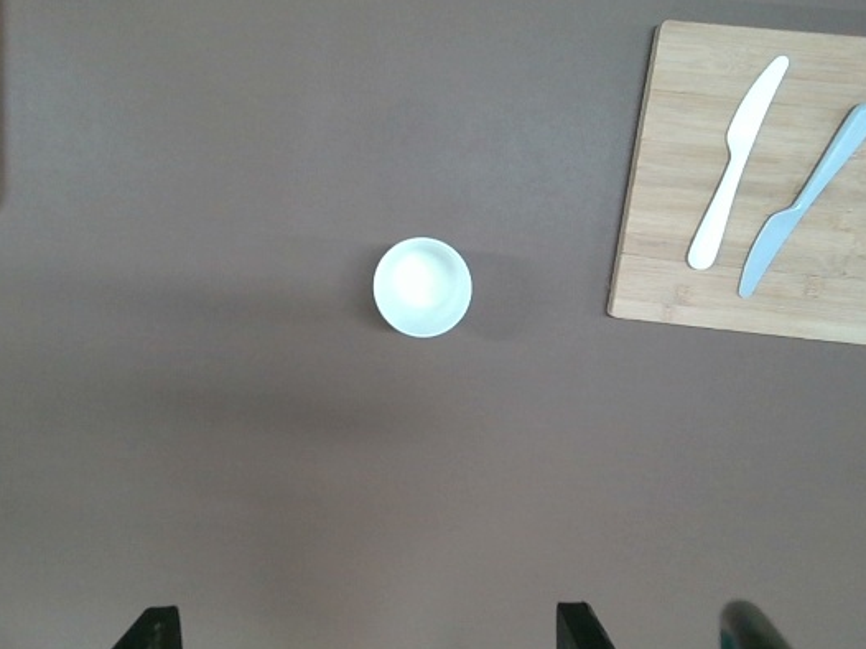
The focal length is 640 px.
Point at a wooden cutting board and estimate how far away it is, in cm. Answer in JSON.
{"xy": [840, 280], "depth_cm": 54.1}
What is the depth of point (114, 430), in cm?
61.8
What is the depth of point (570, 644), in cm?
13.4
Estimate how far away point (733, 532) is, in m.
0.61
